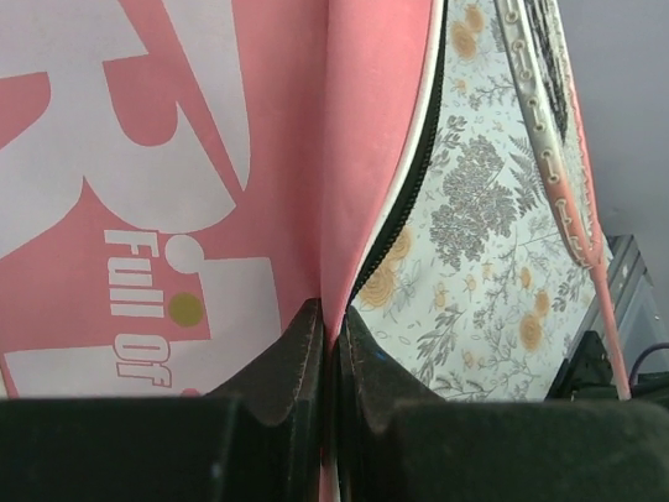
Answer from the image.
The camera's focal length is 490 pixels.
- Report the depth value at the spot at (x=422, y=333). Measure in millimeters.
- 395 mm
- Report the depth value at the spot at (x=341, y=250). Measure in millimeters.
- 120 mm
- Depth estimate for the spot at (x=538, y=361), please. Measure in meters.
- 0.496 m
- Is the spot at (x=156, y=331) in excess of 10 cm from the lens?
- yep
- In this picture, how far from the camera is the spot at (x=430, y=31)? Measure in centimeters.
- 12.1 cm
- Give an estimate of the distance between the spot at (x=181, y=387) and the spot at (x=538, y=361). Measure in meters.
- 0.430 m
